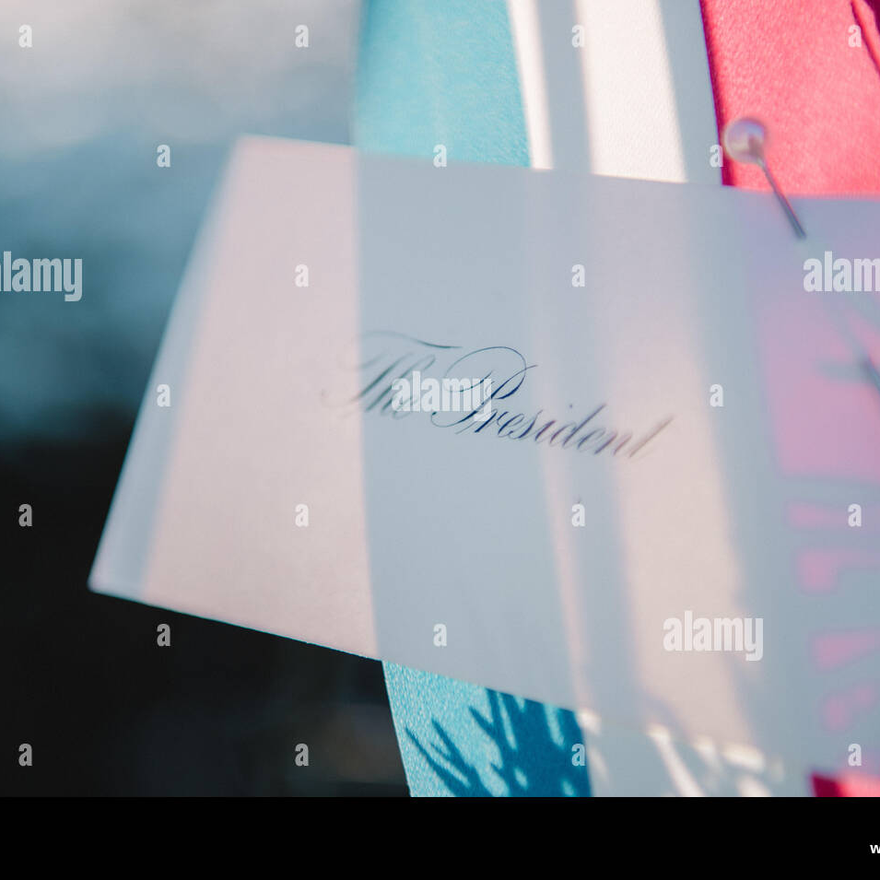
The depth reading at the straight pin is 8.6 cm.
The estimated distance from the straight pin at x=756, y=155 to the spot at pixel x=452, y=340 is 3.9 cm.
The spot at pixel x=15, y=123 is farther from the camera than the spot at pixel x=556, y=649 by 2.1 cm.
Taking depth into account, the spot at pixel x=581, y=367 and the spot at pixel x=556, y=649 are 3.4 cm apart.
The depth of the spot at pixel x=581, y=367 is 9.4 cm.
